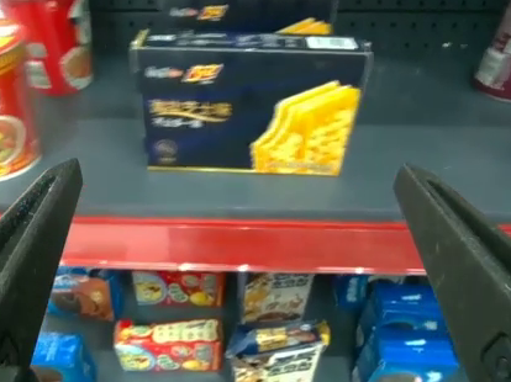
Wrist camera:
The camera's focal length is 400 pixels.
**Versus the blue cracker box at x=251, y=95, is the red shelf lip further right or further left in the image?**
left

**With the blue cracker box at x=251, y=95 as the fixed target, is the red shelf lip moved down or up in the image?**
up

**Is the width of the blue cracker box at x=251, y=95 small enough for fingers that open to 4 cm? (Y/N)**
N

